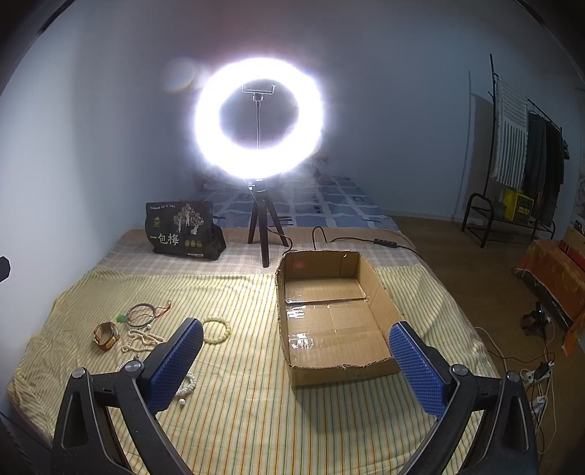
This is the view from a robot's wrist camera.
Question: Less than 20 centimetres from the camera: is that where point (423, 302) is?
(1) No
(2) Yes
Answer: 1

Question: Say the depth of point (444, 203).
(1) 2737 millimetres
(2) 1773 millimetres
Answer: 2

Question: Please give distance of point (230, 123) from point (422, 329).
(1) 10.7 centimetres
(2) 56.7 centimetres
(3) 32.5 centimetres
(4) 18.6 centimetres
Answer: 2

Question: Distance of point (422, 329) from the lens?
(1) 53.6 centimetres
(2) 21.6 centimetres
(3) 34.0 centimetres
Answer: 3

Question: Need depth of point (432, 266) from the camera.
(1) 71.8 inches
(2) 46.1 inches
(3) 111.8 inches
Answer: 2

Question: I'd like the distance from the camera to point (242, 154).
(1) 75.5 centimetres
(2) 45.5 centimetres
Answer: 2

